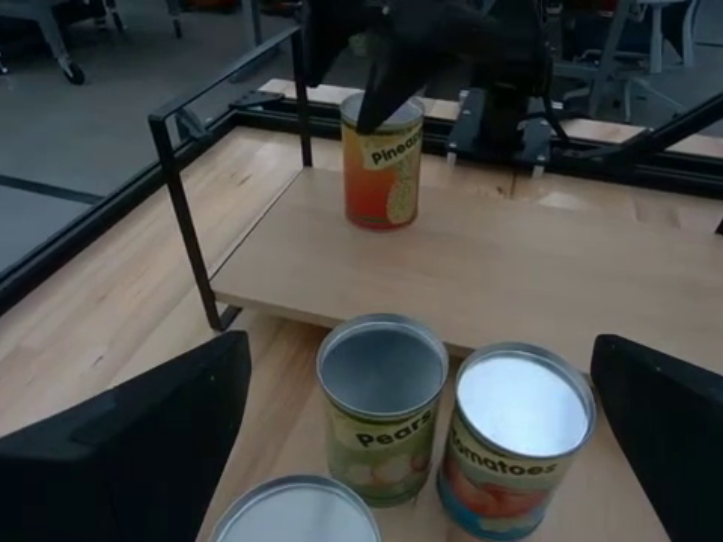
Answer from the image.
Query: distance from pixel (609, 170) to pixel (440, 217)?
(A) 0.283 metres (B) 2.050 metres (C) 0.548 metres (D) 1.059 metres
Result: (A)
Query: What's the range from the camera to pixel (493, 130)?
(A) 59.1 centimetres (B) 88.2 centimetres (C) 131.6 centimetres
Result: (A)
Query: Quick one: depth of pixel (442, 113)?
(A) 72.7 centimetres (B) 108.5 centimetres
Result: (A)
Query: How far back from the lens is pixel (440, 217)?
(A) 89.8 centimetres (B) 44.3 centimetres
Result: (B)
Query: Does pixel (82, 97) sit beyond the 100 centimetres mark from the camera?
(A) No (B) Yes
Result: (B)
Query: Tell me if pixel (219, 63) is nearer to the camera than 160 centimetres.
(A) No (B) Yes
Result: (A)
